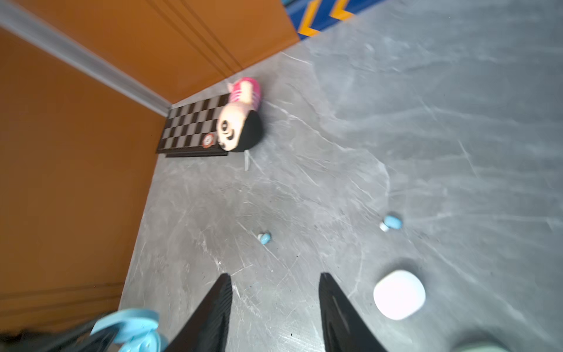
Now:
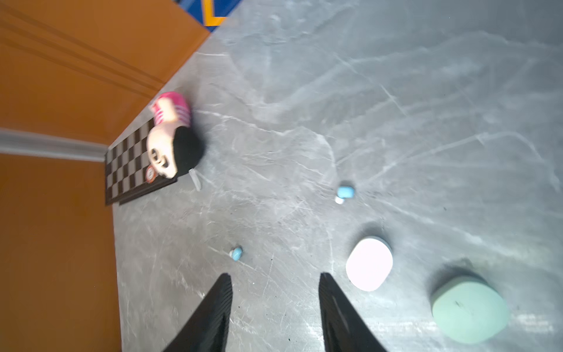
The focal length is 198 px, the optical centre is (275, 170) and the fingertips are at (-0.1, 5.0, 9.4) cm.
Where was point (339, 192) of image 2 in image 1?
[387, 220]
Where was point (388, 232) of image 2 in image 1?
[425, 274]
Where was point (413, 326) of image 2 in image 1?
out of view
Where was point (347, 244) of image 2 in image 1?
[378, 270]
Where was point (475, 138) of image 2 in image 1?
[544, 220]
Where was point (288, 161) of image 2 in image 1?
[341, 175]
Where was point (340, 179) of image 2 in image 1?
[390, 209]
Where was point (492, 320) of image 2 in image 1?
out of view
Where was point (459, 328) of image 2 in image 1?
out of view
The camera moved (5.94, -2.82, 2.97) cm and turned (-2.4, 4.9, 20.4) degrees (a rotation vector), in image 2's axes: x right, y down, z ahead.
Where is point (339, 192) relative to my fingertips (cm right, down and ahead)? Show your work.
Same point in image 1: (387, 220)
Lens distortion: small
With the camera's turn undone = (387, 220) rotated by (2.4, -4.9, -20.4) degrees = (374, 172)
Parallax in x = 374 − 339 = 35 px
Pixels from centre = 374 − 275 = 99 px
Depth = (focal length × move right − pixels from centre × move ahead) ÷ parallax = (198 × 5.94 − 99 × 2.97) ÷ 35 = (1176.12 − 294.03) ÷ 35 = 882.09 ÷ 35 = 25.2 cm
Right of the camera ≈ 8.3 cm
Down from the camera ≈ 2.7 cm
From the fingertips = (right, down, depth) − fingertips = (8.3, 2.7, 25.2) − (-0.1, 5.0, 9.4) = (8.4, -2.3, 15.8) cm
Between the fingers? no
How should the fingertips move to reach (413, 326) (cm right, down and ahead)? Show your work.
Same point in image 1: out of view, so can't triangulate
Depth ≈ 22.2 cm
Right of the camera ≈ 15.6 cm
Down from the camera ≈ 16.5 cm
From the fingertips = (right, down, depth) − fingertips = (15.6, 16.5, 22.2) − (-0.1, 5.0, 9.4) = (15.7, 11.5, 12.8) cm
Between the fingers? no
